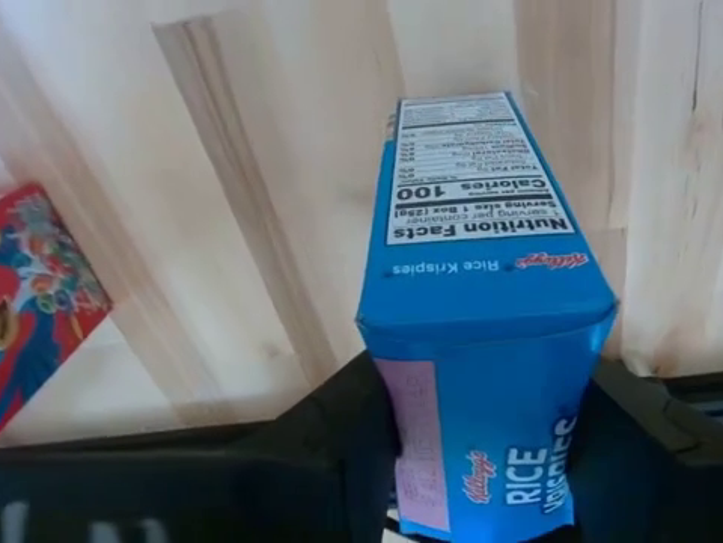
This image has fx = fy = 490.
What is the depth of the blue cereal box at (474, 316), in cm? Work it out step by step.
True span ≈ 3.8 cm
Opposite edges: (360, 298), (605, 338)
Span in the image = √((605 - 360)² + (338 - 298)²) = 248 px
Depth = focal length × true span / span in the image = 490 × 3.8 / 248 = 7.5 cm
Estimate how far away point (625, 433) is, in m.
0.072
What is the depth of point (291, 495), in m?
0.050
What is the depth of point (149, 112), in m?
0.164
